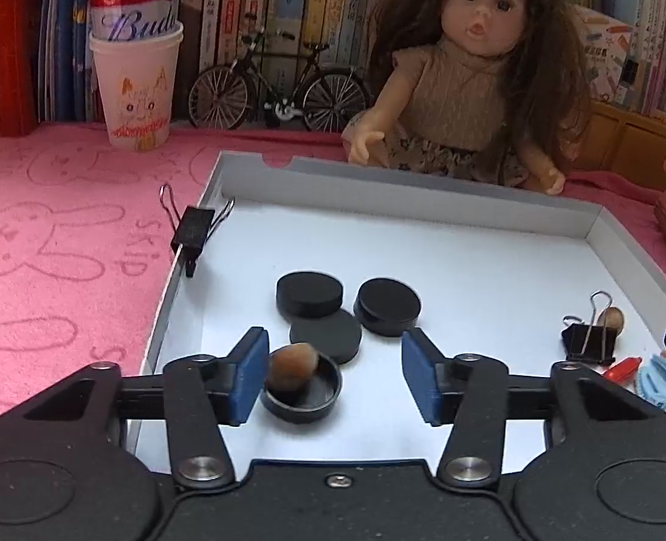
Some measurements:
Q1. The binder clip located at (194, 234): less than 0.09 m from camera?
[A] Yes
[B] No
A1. [B]

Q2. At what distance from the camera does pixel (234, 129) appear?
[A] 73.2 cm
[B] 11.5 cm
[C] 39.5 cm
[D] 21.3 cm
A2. [C]

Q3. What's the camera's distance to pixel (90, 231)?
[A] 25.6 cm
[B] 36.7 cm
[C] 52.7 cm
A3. [A]

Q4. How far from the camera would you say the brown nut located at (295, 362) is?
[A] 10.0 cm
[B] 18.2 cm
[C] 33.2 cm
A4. [B]

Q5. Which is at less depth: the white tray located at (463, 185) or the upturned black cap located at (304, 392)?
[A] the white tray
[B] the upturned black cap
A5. [B]

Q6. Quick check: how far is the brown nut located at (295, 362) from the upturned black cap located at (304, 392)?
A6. 1.4 cm

